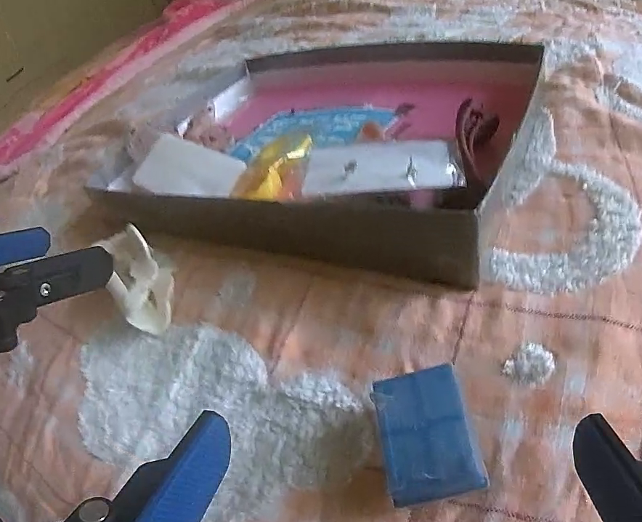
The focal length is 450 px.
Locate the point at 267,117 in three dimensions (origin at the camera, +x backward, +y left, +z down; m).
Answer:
(-0.381, 0.050, -0.127)

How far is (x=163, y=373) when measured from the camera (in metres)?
0.21

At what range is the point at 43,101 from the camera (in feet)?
3.49

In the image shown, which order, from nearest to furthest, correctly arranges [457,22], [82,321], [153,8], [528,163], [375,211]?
[375,211]
[528,163]
[82,321]
[457,22]
[153,8]

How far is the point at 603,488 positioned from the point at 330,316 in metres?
0.14

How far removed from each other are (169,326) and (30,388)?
117 millimetres

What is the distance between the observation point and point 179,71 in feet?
2.11

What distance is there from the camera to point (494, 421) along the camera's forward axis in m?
0.14

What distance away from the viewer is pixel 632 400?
0.408ft

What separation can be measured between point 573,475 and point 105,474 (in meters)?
0.20

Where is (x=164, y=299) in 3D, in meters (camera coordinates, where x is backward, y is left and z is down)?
(-0.228, 0.084, 0.019)

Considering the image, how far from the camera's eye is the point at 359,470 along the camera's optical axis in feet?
0.48

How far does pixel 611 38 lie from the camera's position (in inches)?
14.50

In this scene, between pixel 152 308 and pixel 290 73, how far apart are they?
291 millimetres

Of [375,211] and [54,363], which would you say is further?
[54,363]

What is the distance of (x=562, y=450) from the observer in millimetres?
123

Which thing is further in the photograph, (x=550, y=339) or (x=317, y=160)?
(x=317, y=160)

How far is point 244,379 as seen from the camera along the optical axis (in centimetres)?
19.1

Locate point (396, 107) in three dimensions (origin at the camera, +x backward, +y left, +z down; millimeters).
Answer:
(-326, -55, -119)

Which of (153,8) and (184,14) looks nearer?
(184,14)

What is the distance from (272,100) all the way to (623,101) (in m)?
0.31

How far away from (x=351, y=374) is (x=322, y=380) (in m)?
0.01

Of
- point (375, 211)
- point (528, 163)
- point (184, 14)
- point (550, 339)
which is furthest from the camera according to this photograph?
point (184, 14)
